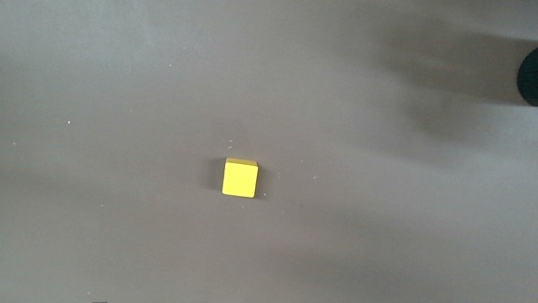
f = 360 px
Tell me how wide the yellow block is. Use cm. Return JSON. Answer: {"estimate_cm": 4.8}
